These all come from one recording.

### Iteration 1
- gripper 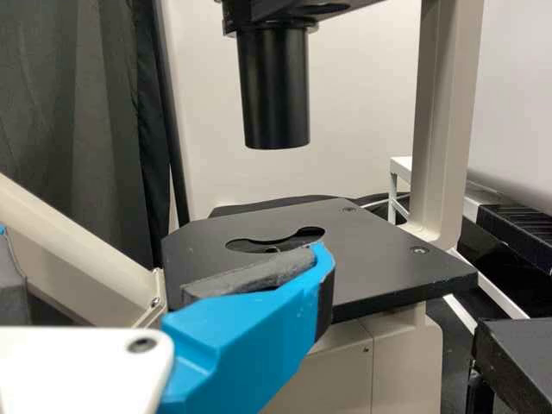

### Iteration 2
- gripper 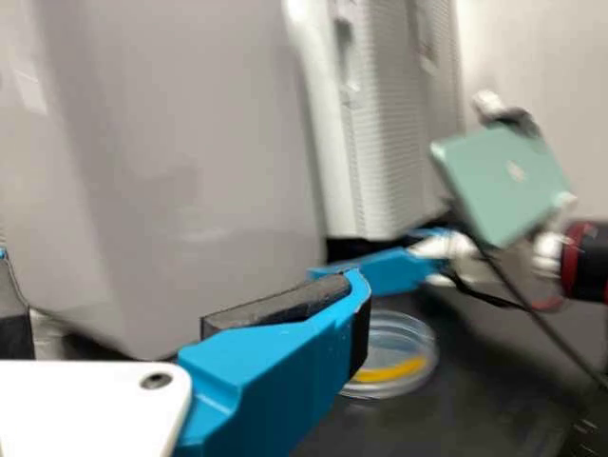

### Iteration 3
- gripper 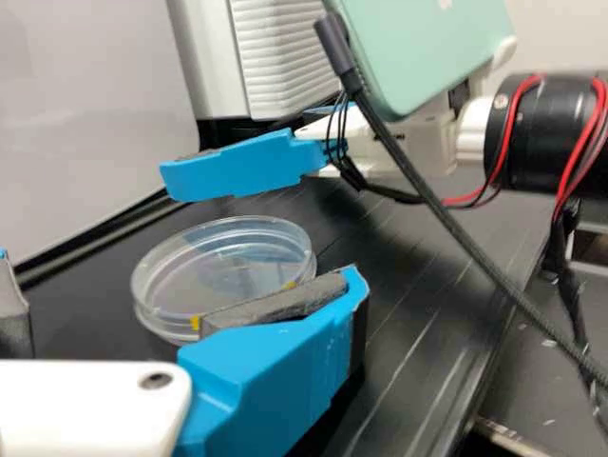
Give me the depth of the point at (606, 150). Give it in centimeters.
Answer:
It's about 19 cm away.
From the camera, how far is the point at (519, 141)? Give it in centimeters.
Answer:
Looks like 21 cm.
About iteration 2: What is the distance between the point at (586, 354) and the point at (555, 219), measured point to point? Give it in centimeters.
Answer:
I'd say 11 cm.
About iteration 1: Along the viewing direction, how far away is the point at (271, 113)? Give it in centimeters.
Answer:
The point at (271, 113) sits about 24 cm away.
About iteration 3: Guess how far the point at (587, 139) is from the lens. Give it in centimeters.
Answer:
About 19 cm from the camera.
